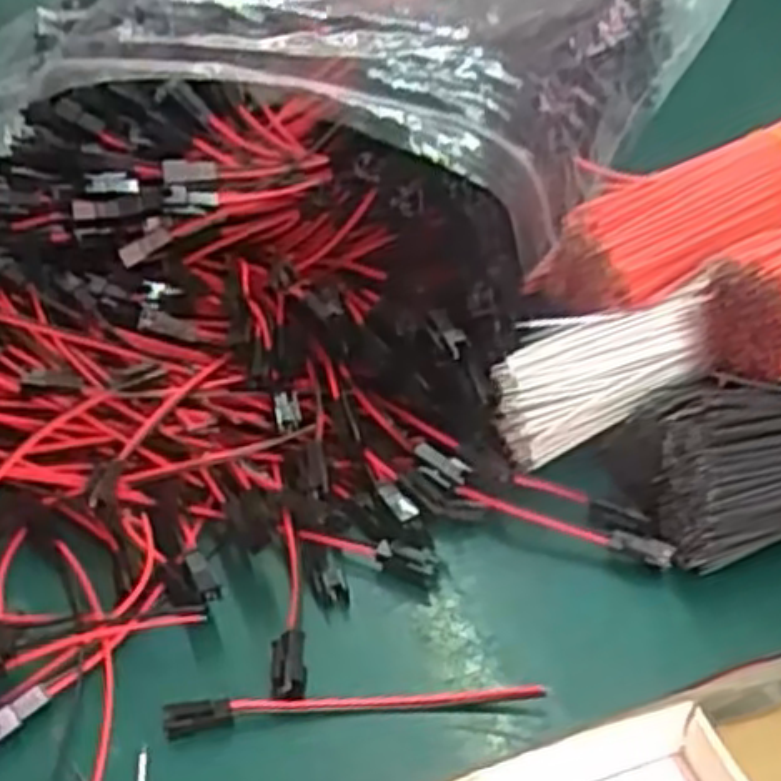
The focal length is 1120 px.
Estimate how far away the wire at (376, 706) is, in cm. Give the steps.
Edge pixels: (162, 723), (543, 687)
Real size ≈ 10.4 cm
Apparent size = √((543 - 162)² + (723 - 687)²) = 383 px
Distance from the camera = focal length · real size / apparent size = 1120 · 10.4 / 383 = 30.4 cm
